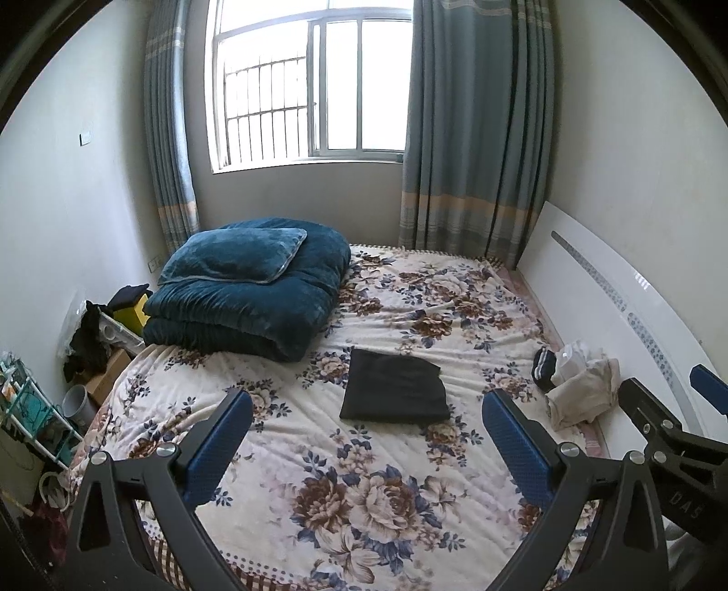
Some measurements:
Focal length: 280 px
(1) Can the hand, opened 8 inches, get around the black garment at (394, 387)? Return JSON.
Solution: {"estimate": false}
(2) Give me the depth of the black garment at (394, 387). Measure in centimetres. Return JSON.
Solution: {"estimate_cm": 83.0}
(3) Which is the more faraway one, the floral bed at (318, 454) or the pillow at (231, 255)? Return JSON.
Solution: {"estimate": "pillow"}
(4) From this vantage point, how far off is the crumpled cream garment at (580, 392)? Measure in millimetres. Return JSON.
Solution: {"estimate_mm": 677}
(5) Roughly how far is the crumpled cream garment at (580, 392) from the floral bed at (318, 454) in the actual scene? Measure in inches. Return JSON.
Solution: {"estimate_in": 32.7}
